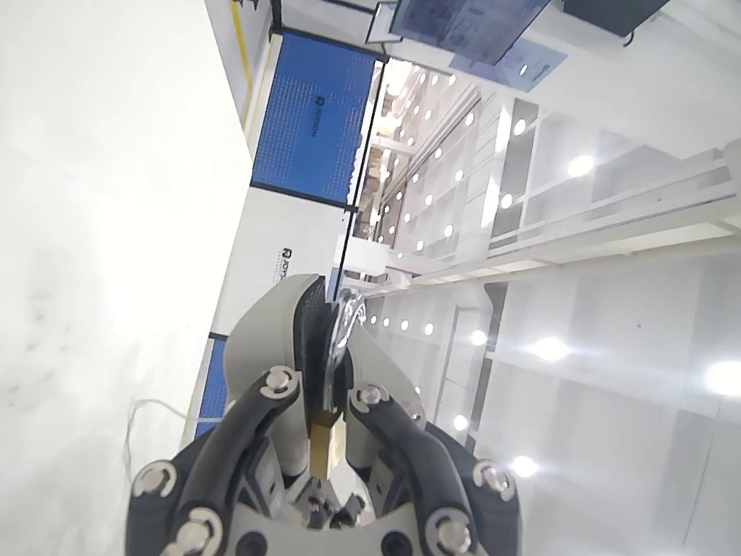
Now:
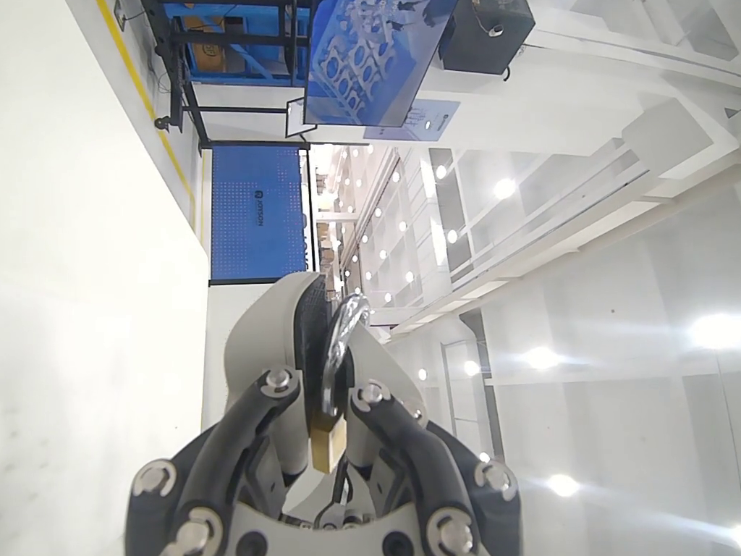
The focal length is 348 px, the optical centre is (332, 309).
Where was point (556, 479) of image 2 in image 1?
[520, 460]
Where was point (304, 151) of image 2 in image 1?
[380, 64]
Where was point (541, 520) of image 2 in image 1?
hidden
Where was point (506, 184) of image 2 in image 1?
[584, 161]
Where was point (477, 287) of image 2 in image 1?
[513, 261]
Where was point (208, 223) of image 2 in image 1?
[260, 120]
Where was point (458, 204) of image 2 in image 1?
[525, 168]
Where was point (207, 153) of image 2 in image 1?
[277, 39]
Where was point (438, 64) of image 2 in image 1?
[557, 5]
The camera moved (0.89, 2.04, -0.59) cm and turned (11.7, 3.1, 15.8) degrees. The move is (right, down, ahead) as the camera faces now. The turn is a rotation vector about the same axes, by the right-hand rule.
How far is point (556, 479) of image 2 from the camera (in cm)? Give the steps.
Match in image 1: (520, 460)
Lens distortion: too large to triangulate
Estimated depth ≈ 391.5 cm
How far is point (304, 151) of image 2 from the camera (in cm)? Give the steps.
Match in image 1: (380, 64)
Lens distortion: small
Without the rotation = (380, 64) rotated by (-11.7, -3.1, -15.8) degrees = (305, 157)
Disparity in y = 157 - 151 = 6 px, too small to triangulate
Estimated depth ≈ 357.2 cm
